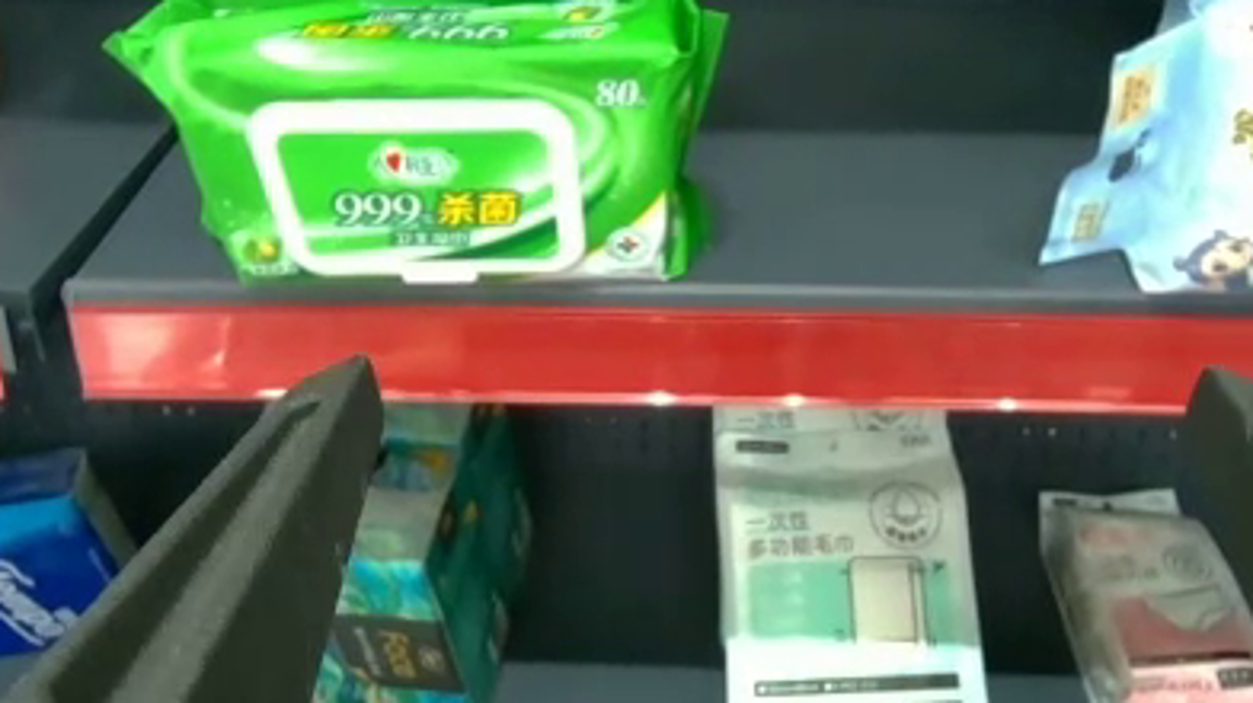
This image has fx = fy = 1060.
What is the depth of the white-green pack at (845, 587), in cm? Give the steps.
Actual size ≈ 16.7 cm
Edges: (725, 594), (974, 581)
Size in pixels = √((974 − 725)² + (594 − 581)²) = 249 px
Depth = focal length × actual size ÷ size in pixels = 1060 × 16.7 ÷ 249 = 71.1 cm
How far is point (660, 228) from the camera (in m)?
0.407
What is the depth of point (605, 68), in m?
0.360
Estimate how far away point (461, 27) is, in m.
0.371
